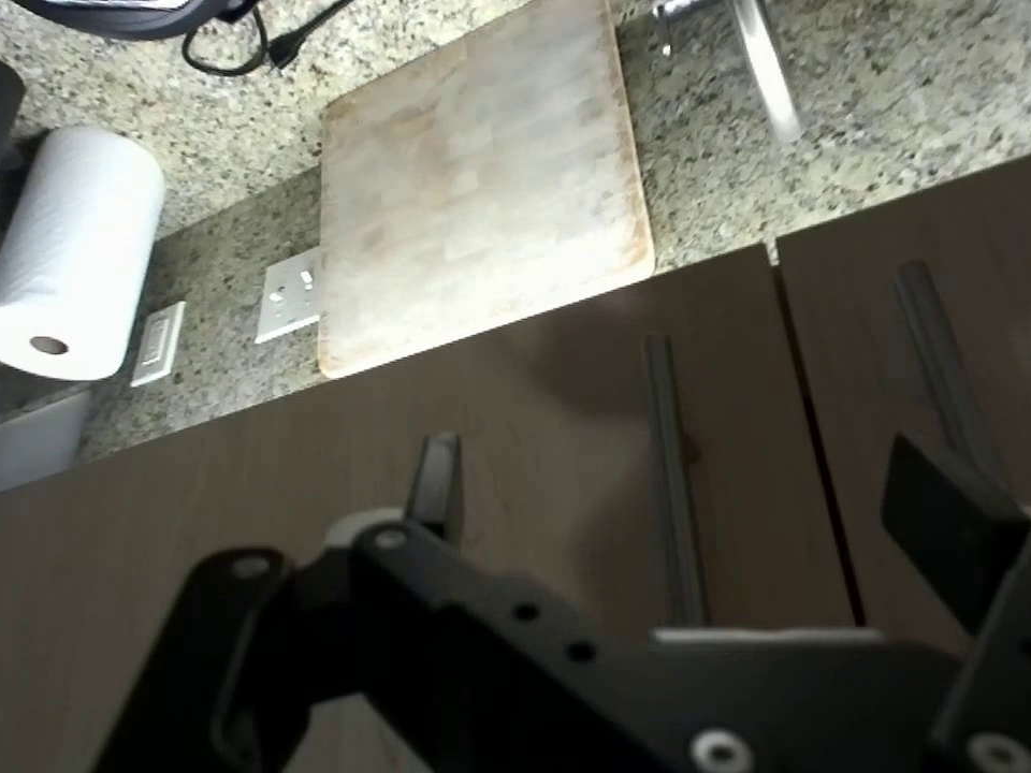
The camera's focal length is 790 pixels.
The paper towel roll: how long? around 12.7 in
Depth estimate for the cutting board, please. around 31.6 in
